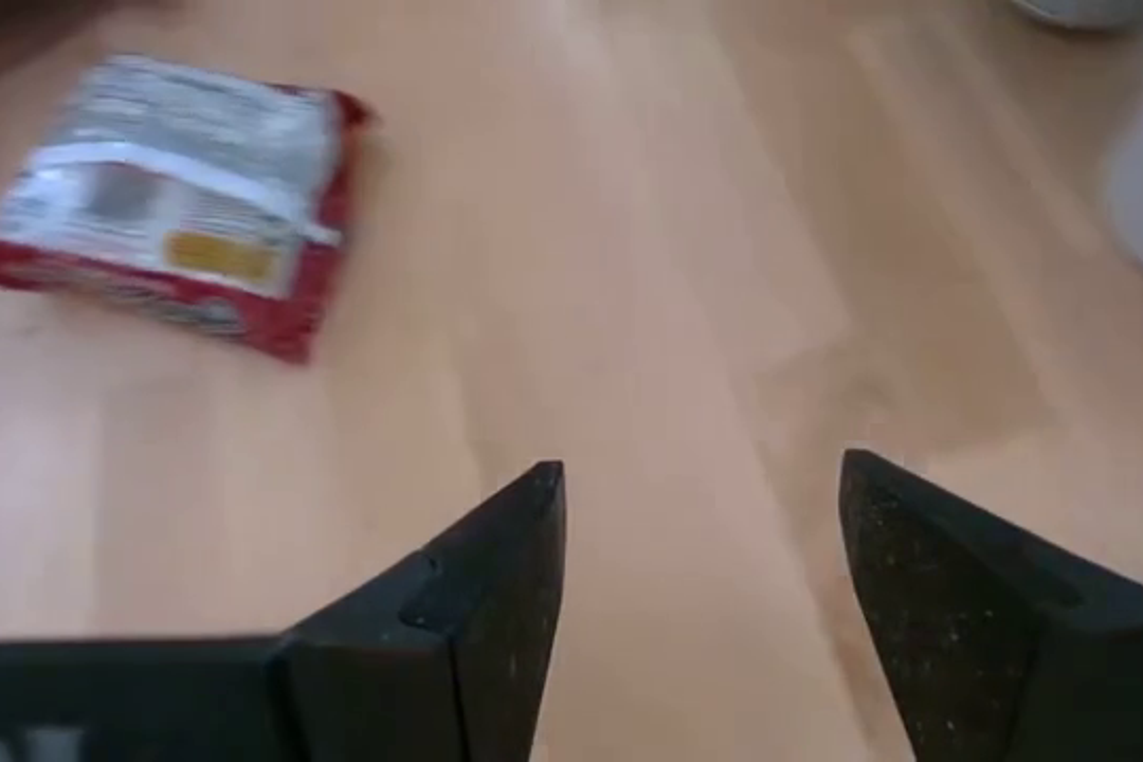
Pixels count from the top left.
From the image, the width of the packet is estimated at 0.121 meters.
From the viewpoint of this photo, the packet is 0.252 meters away.
